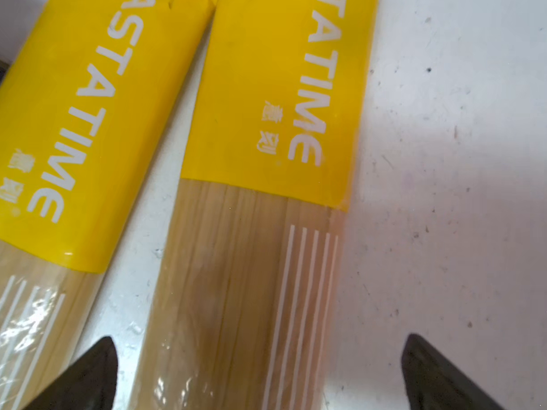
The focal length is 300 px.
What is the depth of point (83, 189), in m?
0.137
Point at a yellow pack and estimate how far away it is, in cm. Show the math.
Pixel: (43, 189)
Endpoints: (8, 70), (160, 133)
Size in pixels = √((160 - 8)² + (133 - 70)²) = 165 px
Real size ≈ 7.7 cm
Distance = focal length · real size / size in pixels = 300 · 7.7 / 165 = 14.0 cm
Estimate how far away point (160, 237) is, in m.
0.157
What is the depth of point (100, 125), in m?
0.140
